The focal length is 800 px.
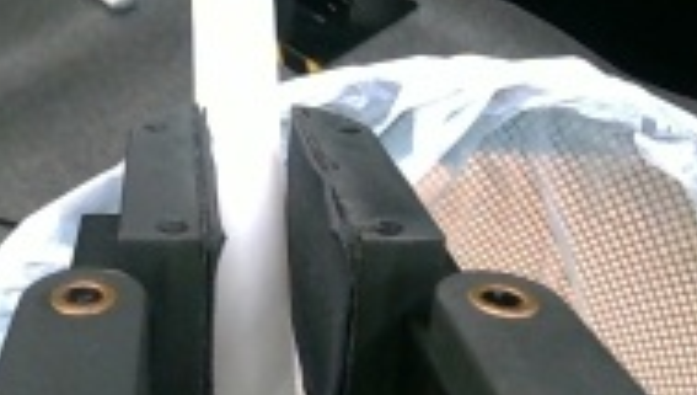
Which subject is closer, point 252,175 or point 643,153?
point 252,175

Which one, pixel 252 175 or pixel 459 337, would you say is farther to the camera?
pixel 252 175

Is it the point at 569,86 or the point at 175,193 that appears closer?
the point at 175,193

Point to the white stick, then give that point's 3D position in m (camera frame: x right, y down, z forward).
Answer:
[237,64], at (-0.016, -0.019, 0.115)

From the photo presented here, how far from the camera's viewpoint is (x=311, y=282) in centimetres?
9.3

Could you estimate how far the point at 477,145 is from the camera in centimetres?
25.2

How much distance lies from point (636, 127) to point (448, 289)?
0.580 ft

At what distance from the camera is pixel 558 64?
0.246 m

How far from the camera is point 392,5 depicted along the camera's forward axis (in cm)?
184.5

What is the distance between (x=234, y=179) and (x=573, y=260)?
188mm

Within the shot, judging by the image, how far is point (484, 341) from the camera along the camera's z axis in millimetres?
72

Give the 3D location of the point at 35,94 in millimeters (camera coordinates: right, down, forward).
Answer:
(-660, -216, 1594)

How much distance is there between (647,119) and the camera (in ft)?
0.779

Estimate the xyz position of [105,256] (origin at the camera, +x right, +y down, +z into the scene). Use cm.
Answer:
(-2.7, 0.7, 8.5)

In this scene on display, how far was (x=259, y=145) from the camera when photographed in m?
0.111

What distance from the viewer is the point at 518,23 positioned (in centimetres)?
181.6

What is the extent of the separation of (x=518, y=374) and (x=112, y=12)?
6.187 ft

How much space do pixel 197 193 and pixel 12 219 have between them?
4.571 ft
